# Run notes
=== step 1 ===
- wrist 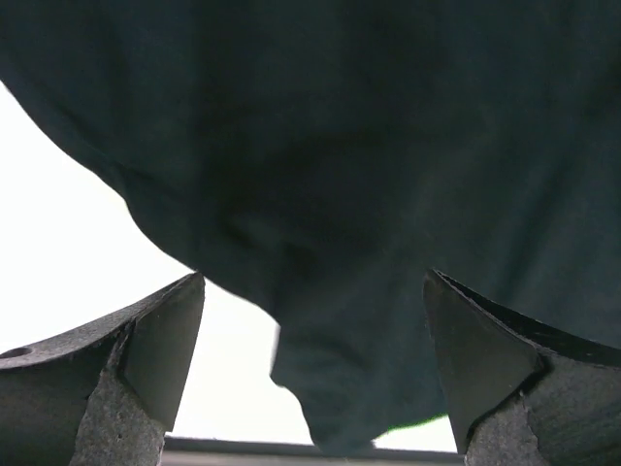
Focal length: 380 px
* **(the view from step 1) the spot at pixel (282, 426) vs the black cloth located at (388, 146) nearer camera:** the black cloth located at (388, 146)
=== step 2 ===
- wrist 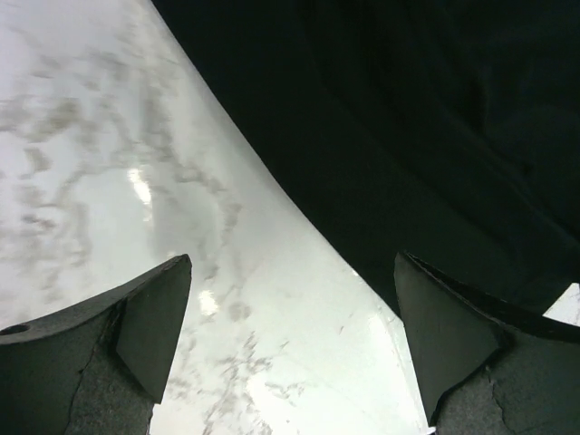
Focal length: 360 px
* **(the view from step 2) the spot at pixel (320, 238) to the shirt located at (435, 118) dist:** 93 millimetres
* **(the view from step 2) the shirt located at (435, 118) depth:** 197 millimetres
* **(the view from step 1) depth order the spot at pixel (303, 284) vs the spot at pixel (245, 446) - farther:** the spot at pixel (245, 446)
